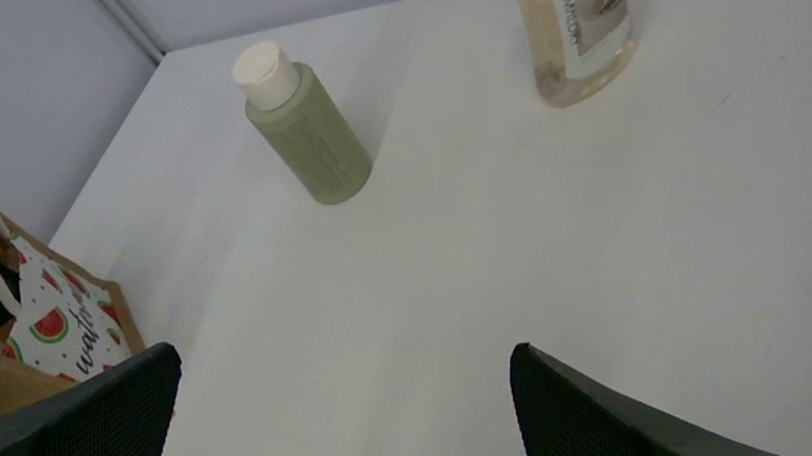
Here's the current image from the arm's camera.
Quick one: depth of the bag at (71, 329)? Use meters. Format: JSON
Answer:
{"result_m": 0.496}
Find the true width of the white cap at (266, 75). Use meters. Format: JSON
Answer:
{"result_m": 0.044}
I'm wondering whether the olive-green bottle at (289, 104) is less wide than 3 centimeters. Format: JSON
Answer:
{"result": false}
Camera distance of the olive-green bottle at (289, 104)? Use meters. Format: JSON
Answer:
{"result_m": 0.476}
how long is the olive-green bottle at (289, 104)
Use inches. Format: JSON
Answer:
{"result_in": 6.4}
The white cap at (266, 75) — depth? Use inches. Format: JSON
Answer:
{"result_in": 18.1}
